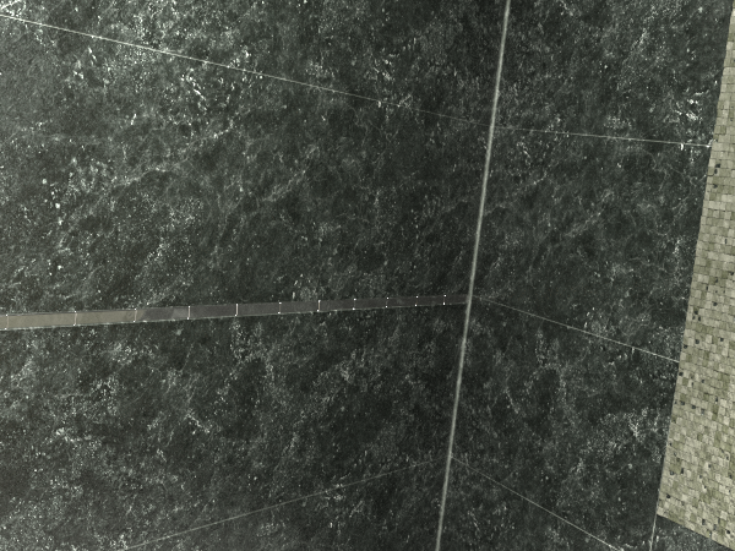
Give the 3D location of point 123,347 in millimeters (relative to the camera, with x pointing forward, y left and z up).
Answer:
(2479, 508, -158)

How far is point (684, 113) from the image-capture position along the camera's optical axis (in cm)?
267

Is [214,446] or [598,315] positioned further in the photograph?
[598,315]

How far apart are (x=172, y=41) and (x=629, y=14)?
1206 mm

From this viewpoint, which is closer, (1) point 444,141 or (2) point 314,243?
(2) point 314,243

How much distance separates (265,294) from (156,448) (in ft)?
1.51

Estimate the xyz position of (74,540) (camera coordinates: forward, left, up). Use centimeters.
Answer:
(246, 61, -57)

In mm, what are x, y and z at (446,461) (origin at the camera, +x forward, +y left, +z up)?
(3598, -257, -620)

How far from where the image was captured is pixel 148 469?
259cm

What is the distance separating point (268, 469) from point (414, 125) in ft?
3.44

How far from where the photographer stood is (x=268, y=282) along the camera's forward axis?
9.18ft

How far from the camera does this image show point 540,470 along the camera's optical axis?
10.3 ft

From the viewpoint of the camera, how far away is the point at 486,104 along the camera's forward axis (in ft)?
11.3

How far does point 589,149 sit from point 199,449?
4.32 ft

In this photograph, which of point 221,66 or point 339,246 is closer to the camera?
point 221,66

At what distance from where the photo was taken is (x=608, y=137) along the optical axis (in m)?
2.94

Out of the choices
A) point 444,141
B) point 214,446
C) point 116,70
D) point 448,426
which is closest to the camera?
point 116,70

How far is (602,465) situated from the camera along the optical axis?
2.87m

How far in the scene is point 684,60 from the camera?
268 cm

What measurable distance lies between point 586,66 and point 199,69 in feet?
3.67

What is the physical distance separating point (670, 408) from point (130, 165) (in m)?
1.37

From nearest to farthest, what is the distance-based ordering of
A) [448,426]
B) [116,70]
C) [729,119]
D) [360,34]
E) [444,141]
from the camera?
[116,70] < [729,119] < [360,34] < [444,141] < [448,426]

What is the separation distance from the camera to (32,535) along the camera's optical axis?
2372 millimetres
